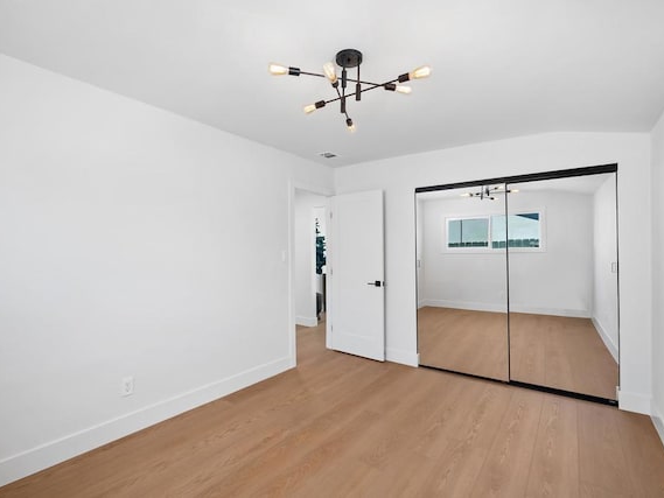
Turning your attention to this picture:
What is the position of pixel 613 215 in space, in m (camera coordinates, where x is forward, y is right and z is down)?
(3.05, 2.49, -0.30)

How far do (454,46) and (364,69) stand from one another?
1.70 feet

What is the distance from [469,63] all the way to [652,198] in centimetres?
209

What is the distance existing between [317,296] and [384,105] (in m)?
4.30

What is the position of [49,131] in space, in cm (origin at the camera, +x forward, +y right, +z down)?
(214, -184, -77)

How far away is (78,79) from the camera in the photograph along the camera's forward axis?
2.24 meters

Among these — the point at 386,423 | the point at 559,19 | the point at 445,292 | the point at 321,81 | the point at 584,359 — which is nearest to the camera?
the point at 559,19

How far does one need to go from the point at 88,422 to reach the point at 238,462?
110 centimetres

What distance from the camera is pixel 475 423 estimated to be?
2699 mm

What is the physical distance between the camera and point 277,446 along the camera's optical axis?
2.39 m

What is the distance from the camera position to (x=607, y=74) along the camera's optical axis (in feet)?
6.82

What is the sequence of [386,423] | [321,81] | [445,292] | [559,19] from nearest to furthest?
[559,19] → [321,81] → [386,423] → [445,292]

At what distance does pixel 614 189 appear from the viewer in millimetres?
3054

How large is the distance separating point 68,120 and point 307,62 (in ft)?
5.46

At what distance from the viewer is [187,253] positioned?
9.61 feet

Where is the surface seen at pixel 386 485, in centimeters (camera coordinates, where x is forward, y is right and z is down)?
(200, 32, 140)

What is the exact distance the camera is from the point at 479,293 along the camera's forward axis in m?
3.85

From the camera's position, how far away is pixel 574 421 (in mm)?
2736

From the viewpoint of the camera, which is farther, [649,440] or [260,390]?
[260,390]

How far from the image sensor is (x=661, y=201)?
2590 mm

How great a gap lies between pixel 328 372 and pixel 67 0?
362 cm

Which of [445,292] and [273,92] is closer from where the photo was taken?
[273,92]

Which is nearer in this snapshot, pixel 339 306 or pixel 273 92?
pixel 273 92
